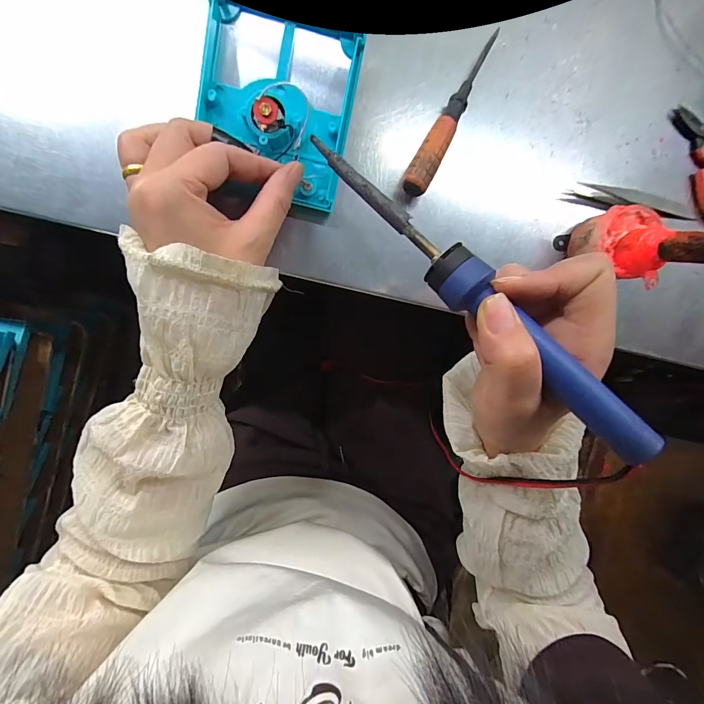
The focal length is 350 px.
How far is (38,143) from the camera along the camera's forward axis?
0.23 m

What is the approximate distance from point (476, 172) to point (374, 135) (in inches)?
3.09

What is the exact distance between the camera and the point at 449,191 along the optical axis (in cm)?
25.6

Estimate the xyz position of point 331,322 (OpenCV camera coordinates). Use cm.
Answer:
(-2.5, -3.6, 43.1)

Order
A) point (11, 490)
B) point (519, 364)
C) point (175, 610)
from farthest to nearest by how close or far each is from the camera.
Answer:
point (11, 490) > point (175, 610) > point (519, 364)

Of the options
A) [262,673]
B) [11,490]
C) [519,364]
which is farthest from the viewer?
[11,490]

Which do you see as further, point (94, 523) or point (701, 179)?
point (701, 179)

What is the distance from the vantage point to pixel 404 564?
14.67 inches

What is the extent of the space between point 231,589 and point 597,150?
0.41 m

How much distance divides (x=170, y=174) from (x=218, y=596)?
0.26 metres

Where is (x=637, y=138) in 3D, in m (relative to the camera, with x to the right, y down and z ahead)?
(0.217, -0.162, 0.267)

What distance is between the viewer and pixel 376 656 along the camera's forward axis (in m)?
0.20

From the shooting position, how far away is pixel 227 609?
22.7cm

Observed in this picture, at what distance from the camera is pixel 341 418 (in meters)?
0.44

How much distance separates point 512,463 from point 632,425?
7.0cm

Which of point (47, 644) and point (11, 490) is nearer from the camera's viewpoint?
point (47, 644)

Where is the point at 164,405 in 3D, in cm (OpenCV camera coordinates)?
(-11.2, 3.2, 21.0)

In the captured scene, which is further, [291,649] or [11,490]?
[11,490]

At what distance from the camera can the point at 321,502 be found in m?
0.37

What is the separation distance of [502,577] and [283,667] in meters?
0.18

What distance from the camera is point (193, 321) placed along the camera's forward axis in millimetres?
189

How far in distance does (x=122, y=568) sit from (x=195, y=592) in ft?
0.17

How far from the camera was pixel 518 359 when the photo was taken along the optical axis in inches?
6.03
